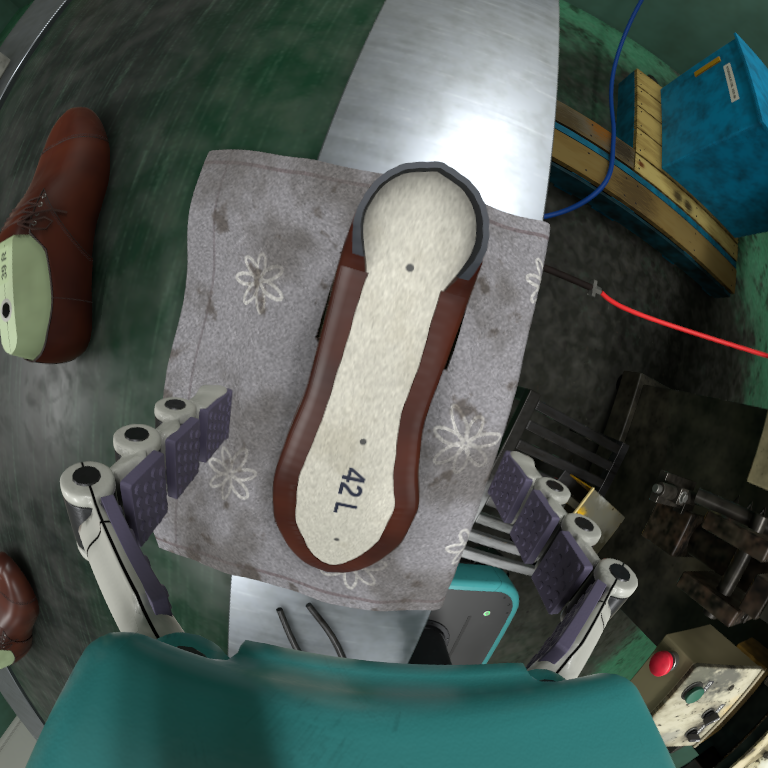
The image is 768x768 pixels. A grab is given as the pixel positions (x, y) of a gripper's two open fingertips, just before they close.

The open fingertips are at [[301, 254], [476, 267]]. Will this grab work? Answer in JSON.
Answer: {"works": false, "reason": "off_balance"}

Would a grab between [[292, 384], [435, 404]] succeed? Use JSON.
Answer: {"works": true}

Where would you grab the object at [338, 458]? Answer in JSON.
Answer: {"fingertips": [[285, 413], [424, 437]]}

